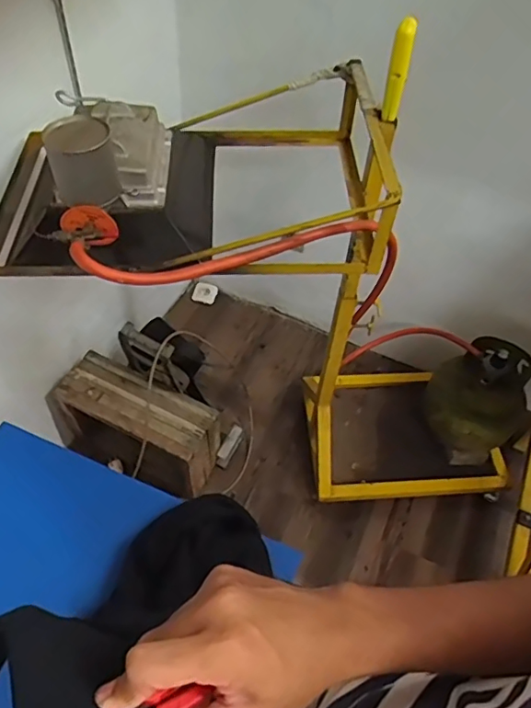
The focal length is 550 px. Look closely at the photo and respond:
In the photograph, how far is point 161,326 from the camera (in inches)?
61.10

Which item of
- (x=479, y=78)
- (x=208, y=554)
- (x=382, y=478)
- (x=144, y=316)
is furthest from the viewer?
(x=144, y=316)

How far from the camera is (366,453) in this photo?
1.622 meters

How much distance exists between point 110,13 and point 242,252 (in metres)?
0.739

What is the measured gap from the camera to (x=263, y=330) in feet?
6.486

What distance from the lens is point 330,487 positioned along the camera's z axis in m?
1.515

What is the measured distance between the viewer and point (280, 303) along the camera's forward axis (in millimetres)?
2038

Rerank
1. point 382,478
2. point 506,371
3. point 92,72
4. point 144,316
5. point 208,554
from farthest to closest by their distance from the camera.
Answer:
point 144,316 > point 382,478 > point 506,371 > point 92,72 > point 208,554

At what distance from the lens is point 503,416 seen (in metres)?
1.429

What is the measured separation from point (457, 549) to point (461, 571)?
60 mm

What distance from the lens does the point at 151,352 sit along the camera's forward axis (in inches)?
50.75

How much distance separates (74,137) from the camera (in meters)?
0.681

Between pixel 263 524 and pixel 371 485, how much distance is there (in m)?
0.330

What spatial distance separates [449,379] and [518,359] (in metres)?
0.179

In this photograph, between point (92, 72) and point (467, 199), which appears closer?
point (92, 72)

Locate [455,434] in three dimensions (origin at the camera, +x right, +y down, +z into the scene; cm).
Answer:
(50.1, 21.2, 145.3)

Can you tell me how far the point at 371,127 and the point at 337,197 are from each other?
65.7 cm

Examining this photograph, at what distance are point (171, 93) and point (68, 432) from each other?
3.258 ft

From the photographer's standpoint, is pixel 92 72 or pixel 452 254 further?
pixel 452 254

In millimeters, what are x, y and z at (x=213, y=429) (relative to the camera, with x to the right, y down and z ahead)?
(-131, 189, 1376)

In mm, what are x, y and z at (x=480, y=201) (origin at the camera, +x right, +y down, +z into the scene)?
(549, -389, 1409)

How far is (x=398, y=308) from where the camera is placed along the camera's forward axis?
2.020 m

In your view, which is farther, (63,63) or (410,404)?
(410,404)
